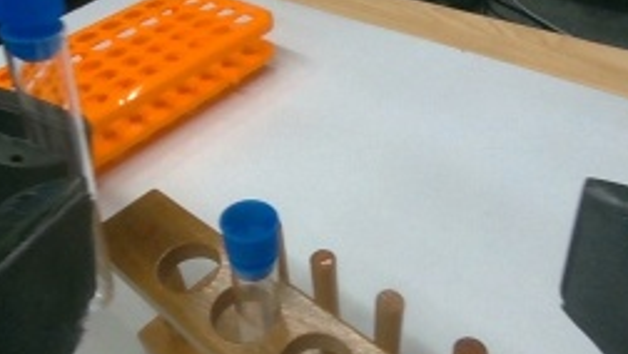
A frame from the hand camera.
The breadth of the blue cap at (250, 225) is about 1.4cm.
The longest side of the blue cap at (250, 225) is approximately 2.2cm.
